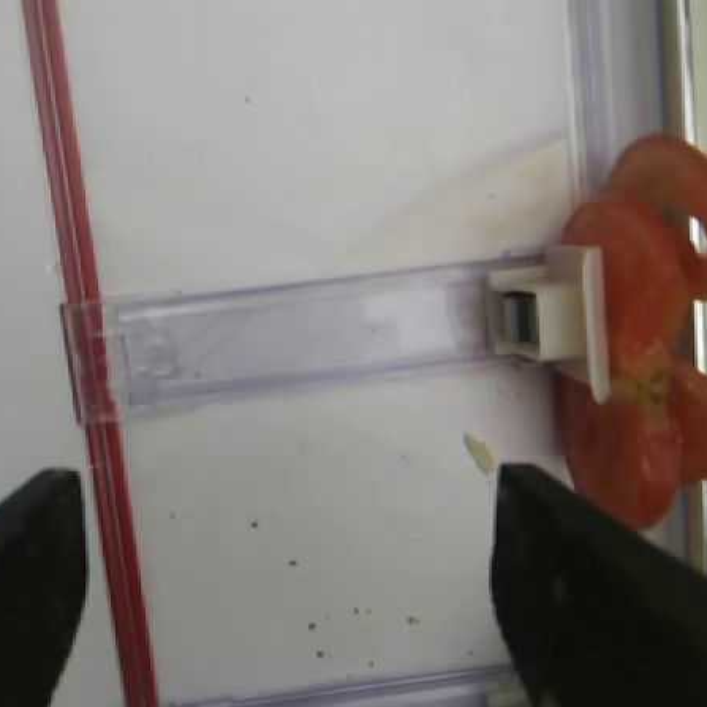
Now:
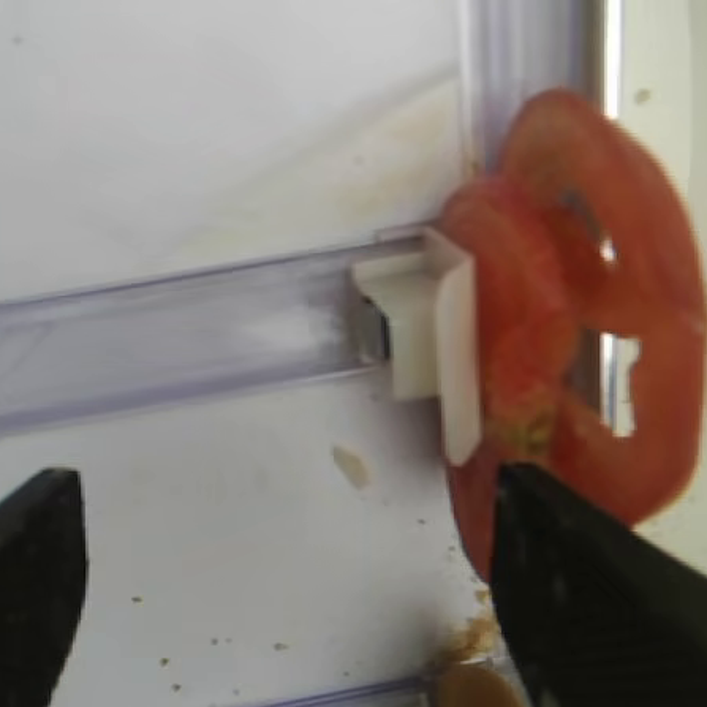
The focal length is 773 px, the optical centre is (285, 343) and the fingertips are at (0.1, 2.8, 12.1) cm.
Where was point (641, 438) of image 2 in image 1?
out of view
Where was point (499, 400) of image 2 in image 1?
[625, 360]
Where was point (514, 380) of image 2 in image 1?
[639, 340]
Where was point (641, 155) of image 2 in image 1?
out of view
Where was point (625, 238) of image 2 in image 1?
out of view
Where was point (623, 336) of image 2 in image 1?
out of view
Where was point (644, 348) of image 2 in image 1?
out of view
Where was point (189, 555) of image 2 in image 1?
[339, 525]
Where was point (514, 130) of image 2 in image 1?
[619, 168]
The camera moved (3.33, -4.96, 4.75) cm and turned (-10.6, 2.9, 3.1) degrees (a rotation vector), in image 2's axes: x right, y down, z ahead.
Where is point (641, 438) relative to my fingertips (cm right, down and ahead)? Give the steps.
In image 1: out of view, so can't triangulate
Estimated depth ≈ 14.4 cm
Right of the camera = (x - centre x) · depth / focal length = (641 - 285) · 14.4 / 773 = 6.6 cm
Down from the camera = (y - centre y) · depth / focal length = (438 - 343) · 14.4 / 773 = 1.8 cm
Offset = (right, down, depth) - fingertips = (6.6, 1.8, 14.4) - (0.1, 2.8, 12.1) = (6.5, -1.0, 2.3) cm
If I closed now, would that point be between the fingertips? no
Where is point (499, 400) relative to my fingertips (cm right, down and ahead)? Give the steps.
In image 1: (625, 360)
Lens distortion: small
Without the rotation = (625, 360) rotated by (10.6, -2.9, -3.1) degrees = (581, 200)
Shift in y = 200 - 400 = -200 px
Pixels from centre = 200 - 343 = -143 px
Depth = (focal length · move down - pixels from centre · move ahead) / shift = (773 · (-4.96) - (-143) · 4.75) / (-200) = (-3834.08 - (-679.25)) / (-200) = -3154.83 / (-200) = 15.8 cm
Right of the camera = (x - centre x) · depth / focal length = (499 - 285) · 15.8 / 773 = 4.4 cm
Down from the camera = (y - centre y) · depth / focal length = (400 - 343) · 15.8 / 773 = 1.2 cm
Offset = (right, down, depth) - fingertips = (4.4, 1.2, 15.8) - (0.1, 2.8, 12.1) = (4.3, -1.6, 3.7) cm
If I closed now, would that point be between the fingertips? no
